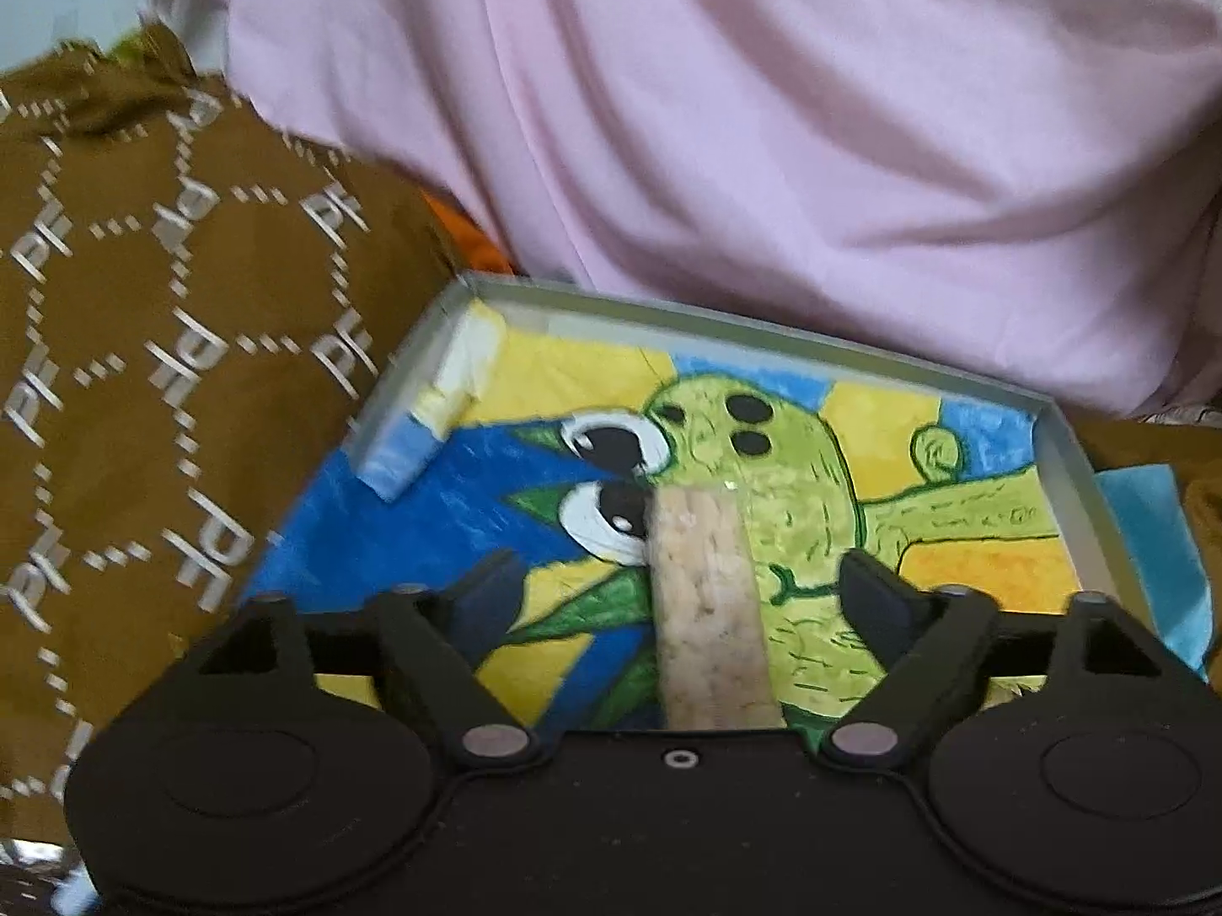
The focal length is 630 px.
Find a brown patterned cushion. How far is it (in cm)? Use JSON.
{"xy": [152, 375], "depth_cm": 16.6}
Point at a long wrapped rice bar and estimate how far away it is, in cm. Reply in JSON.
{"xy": [709, 602], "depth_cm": 20.8}
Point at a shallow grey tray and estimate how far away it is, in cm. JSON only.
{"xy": [1075, 468], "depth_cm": 30.2}
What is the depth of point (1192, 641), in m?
0.222
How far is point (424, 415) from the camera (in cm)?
26.4
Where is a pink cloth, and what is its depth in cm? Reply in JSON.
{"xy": [759, 105], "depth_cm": 33.7}
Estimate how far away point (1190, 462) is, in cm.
28.4
